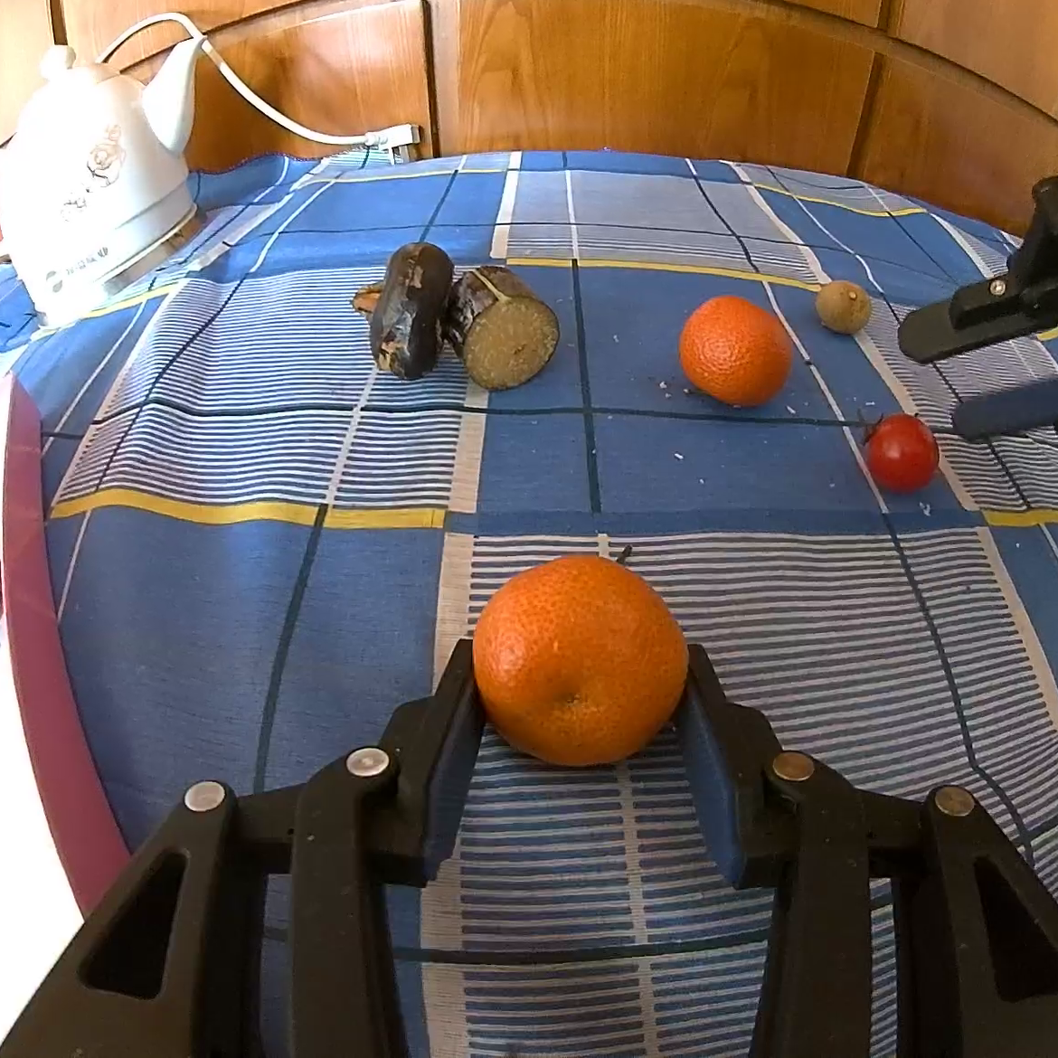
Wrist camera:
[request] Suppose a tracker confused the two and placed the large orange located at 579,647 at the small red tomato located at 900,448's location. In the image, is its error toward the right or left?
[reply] right
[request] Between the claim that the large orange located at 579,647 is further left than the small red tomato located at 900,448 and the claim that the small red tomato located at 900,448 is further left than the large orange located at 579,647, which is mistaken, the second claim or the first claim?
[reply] the second claim
